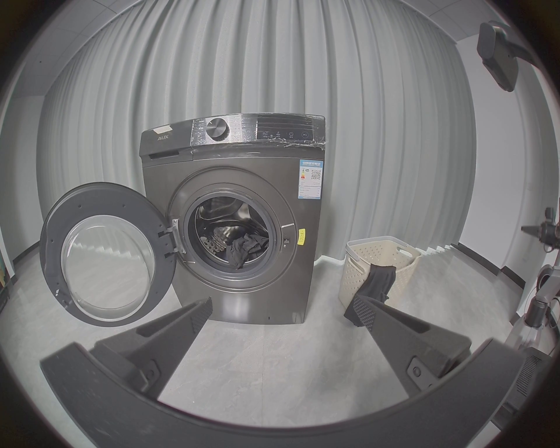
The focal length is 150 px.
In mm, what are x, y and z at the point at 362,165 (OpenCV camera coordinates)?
(587, -410, 950)

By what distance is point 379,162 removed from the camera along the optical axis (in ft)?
2.92

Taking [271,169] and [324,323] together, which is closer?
[271,169]

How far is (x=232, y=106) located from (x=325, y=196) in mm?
836

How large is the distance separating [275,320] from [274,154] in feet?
2.19

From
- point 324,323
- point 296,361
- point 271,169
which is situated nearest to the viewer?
point 271,169

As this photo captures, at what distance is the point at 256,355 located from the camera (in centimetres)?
49.6

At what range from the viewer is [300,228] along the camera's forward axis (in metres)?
0.46

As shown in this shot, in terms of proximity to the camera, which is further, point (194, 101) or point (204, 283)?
point (194, 101)

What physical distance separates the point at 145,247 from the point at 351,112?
4.150 ft

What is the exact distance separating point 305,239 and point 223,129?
1.309ft

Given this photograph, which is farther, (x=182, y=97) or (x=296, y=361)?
(x=182, y=97)

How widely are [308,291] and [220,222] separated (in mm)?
555

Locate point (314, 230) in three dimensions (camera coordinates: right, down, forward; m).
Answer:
(0.108, 0.022, 0.466)

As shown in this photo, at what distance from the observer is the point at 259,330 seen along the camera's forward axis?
613mm

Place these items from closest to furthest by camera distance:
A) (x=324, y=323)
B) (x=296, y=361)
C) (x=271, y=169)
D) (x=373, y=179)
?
(x=271, y=169) < (x=296, y=361) < (x=324, y=323) < (x=373, y=179)

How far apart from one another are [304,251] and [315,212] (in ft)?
0.44

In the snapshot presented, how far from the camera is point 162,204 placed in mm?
428

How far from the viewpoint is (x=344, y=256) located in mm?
1137

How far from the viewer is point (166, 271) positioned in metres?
0.43

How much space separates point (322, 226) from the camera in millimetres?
1047

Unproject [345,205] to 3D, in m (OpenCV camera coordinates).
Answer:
(0.462, -0.130, 1.016)

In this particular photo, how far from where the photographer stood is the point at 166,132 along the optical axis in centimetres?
34.7
